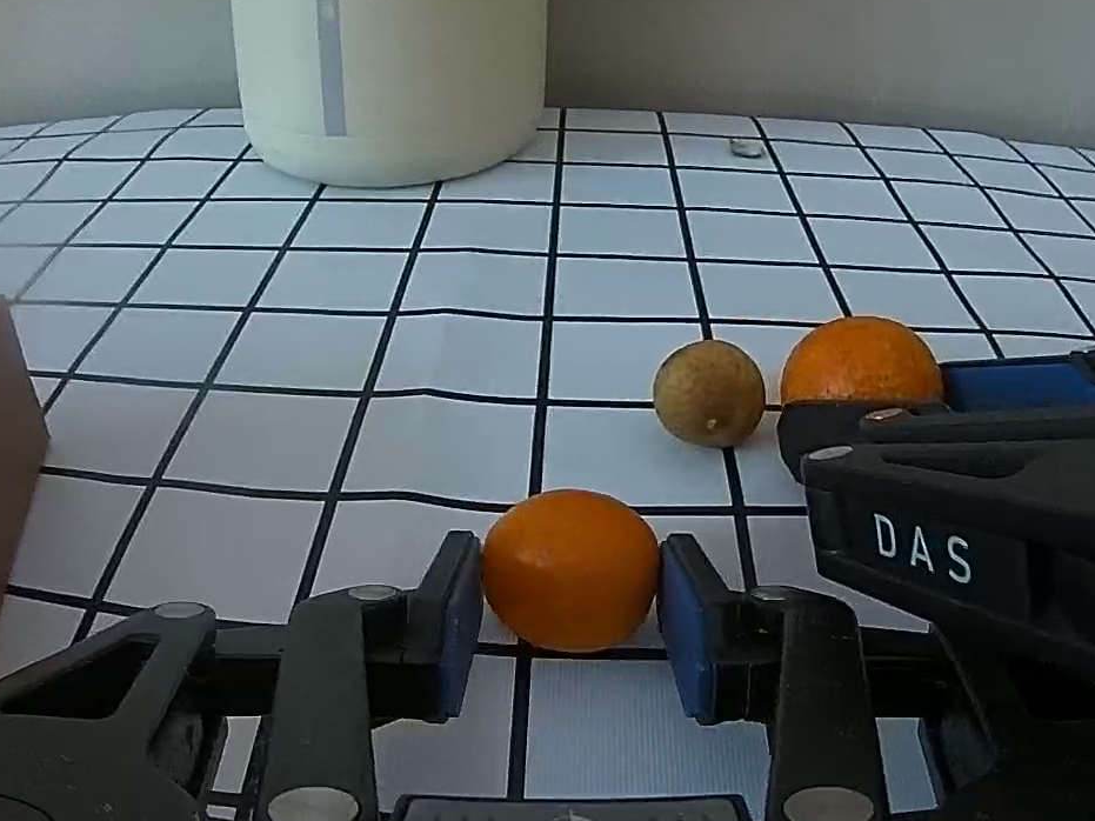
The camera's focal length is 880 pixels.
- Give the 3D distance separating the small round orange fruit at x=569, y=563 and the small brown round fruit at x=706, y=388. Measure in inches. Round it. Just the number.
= 3
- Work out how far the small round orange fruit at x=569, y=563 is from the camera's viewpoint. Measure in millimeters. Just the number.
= 141
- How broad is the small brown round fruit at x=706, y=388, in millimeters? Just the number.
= 28
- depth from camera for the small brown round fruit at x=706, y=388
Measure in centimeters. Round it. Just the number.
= 21
